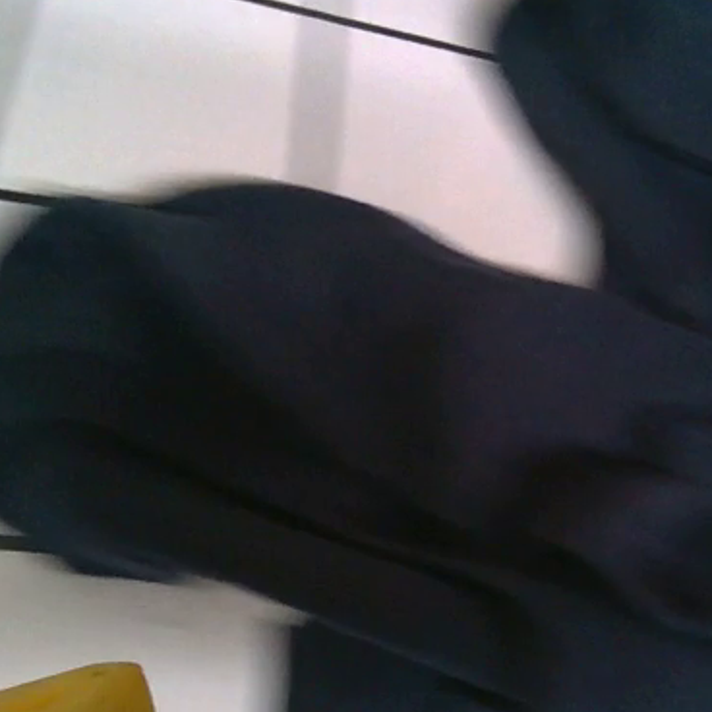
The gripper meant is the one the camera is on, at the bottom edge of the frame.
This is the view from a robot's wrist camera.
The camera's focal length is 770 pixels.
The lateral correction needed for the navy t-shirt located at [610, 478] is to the right.
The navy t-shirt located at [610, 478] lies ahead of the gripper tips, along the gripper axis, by 134 millimetres.
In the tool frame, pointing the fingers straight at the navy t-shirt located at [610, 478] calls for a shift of 46 millimetres right and 47 millimetres down.
